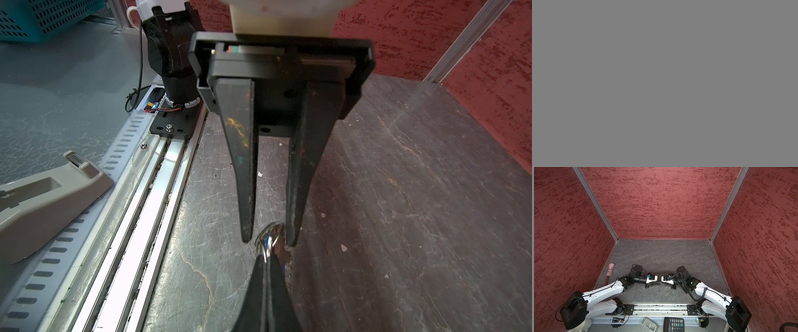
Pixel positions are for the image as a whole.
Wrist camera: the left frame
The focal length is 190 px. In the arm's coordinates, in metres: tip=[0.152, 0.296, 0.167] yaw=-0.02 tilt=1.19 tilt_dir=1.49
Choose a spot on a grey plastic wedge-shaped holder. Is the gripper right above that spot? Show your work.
Grey plastic wedge-shaped holder: pixel (43, 206)
Where the gripper would land: (242, 307)
Offset right in the image ≈ -0.223 m
Offset up in the image ≈ 0.073 m
Image right, in the arm's axes = (cos(yaw), sin(yaw)) = (cos(-0.02), sin(-0.02)) = (1.000, -0.020)
Image up, in the arm's axes = (-sin(yaw), cos(yaw)) = (0.020, 1.000)
Move = offset right × image right + offset up × image up = -0.223 × (1.000, -0.020) + 0.073 × (0.020, 1.000) = (-0.222, 0.077) m
Goal = tip + move = (0.152, 0.296) + (-0.222, 0.077) = (-0.070, 0.373) m
Distance to move = √((-0.222)² + 0.077²) = 0.235 m
Lined up (within 0.02 m)? 0.235 ≥ 0.02, so no
